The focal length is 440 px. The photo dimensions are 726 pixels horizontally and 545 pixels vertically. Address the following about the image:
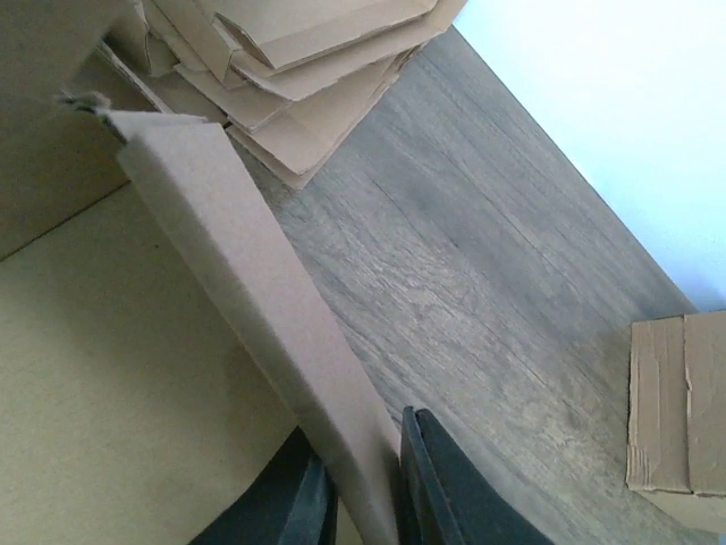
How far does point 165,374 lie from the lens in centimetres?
10.1

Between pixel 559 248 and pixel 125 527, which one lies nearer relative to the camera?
pixel 125 527

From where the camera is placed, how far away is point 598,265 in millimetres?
497

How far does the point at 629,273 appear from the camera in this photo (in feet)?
1.75

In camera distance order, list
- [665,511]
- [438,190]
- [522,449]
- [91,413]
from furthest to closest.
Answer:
[665,511]
[438,190]
[522,449]
[91,413]

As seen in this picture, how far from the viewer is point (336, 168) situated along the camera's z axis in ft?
1.06

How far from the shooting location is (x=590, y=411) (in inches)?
15.99

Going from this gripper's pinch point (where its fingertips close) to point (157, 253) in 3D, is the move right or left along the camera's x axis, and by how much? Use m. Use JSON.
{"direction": "left", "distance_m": 0.047}

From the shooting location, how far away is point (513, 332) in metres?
0.38

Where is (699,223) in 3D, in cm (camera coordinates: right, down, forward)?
(43.4, -6.3, 56.1)

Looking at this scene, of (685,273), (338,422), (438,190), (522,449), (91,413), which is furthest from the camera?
(685,273)

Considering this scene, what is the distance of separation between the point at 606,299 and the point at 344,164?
0.34 meters

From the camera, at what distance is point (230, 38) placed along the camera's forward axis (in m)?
0.26

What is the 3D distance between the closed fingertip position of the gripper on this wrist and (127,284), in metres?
0.06

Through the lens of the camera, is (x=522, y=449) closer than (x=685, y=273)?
Yes

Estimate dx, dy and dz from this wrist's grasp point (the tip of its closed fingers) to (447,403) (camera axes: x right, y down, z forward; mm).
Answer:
(60, 59, 221)

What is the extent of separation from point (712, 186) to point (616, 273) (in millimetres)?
157

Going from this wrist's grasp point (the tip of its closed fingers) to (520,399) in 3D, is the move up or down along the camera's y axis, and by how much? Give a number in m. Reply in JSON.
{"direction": "down", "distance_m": 0.069}

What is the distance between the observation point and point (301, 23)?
320 mm

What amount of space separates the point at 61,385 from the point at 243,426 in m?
0.04

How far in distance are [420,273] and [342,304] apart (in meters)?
0.08

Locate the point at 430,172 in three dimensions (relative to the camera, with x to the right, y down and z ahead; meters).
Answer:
(0.060, -0.087, 0.383)

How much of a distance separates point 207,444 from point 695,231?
67.1 cm

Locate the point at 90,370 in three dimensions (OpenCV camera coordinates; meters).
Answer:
(-0.062, 0.022, 0.100)

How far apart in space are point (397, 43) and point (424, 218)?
144 mm

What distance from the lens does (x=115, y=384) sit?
0.10 metres

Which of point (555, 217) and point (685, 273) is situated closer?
point (555, 217)
